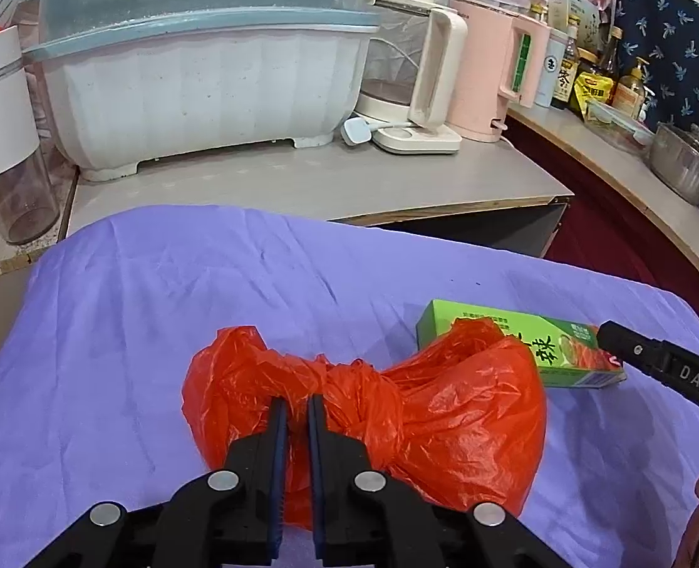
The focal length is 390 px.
> distance camera the point at column 19, row 79
[1] 19.6 cm
[2] 11.2 cm
[3] 60.2 cm
[4] 34.3 cm
1
> From the camera, how far is the point at column 112, row 330?
[1] 37.0 cm
[2] 10.1 cm
[3] 19.3 cm
[4] 70.8 cm
3
> Compute the depth of the point at column 122, row 92 in camera coordinates.
[1] 53.3 cm
[2] 16.3 cm
[3] 29.4 cm
3
> How far away from the viewer does the point at column 534, row 282 sit?
[1] 47.2 cm
[2] 29.6 cm
2
